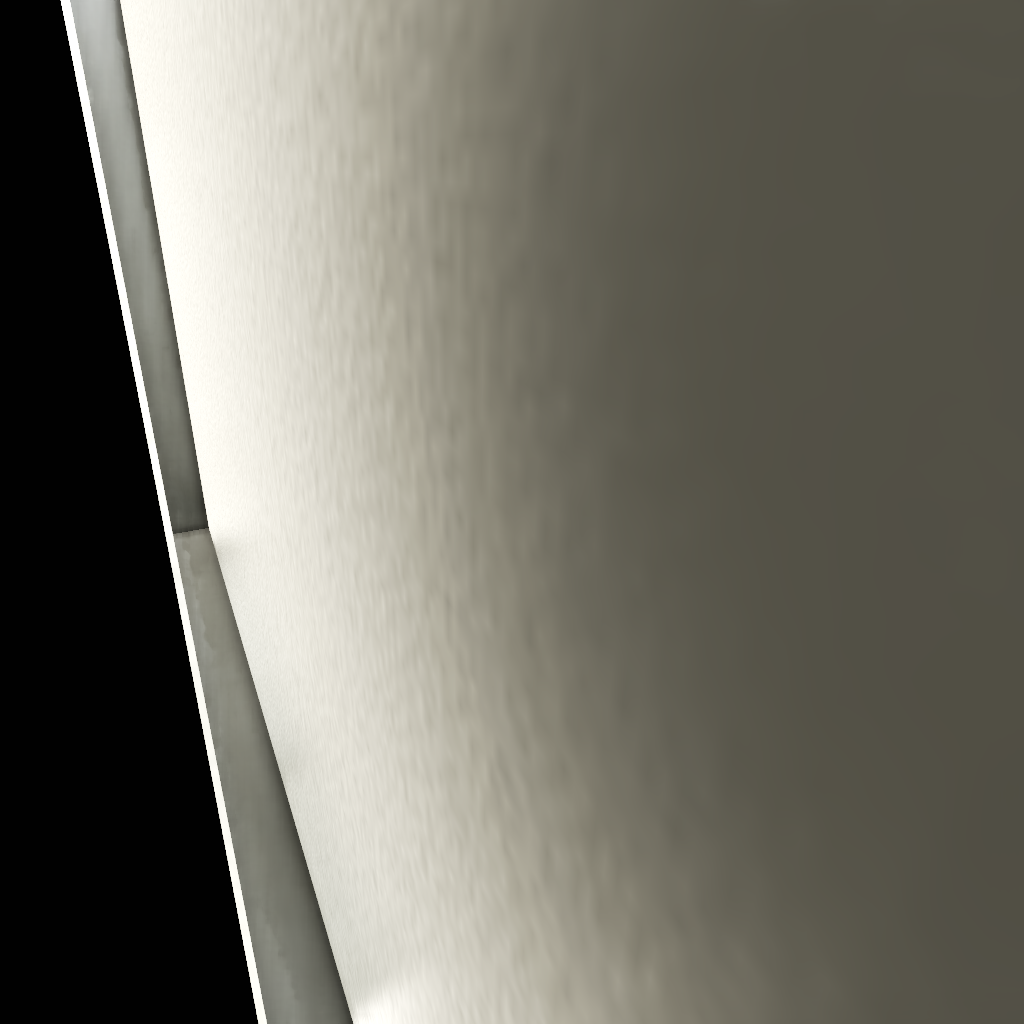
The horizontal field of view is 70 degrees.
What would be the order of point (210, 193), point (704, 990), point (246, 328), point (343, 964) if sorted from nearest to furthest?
point (704, 990) < point (246, 328) < point (210, 193) < point (343, 964)

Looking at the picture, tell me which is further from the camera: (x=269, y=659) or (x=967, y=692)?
(x=269, y=659)

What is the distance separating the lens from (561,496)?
24.1 centimetres

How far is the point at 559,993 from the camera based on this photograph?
32.0 cm

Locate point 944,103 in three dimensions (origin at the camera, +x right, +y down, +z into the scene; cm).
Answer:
(6.6, -6.2, 11.2)

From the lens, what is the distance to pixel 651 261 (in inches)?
7.07

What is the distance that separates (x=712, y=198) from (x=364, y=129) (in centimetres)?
25.5

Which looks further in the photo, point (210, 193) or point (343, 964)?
point (343, 964)

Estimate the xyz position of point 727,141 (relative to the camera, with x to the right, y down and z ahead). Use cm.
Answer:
(4.4, -7.6, 15.1)

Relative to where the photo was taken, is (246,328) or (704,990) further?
(246,328)

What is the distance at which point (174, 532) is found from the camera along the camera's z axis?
2.504 metres

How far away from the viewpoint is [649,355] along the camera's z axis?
0.187 meters

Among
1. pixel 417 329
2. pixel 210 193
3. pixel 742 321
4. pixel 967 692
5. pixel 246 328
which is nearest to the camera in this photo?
pixel 967 692

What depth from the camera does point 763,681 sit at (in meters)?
0.170

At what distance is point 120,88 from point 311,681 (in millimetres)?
1912

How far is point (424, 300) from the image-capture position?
32.1cm

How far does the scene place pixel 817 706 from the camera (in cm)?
15.6

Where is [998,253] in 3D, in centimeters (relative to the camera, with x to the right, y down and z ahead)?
(7.2, -3.8, 10.8)

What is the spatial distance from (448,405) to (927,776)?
9.07 inches

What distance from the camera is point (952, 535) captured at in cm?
12.2

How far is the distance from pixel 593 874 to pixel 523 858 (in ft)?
0.233

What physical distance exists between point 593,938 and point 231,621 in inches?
76.72

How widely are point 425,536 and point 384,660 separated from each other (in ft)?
0.541
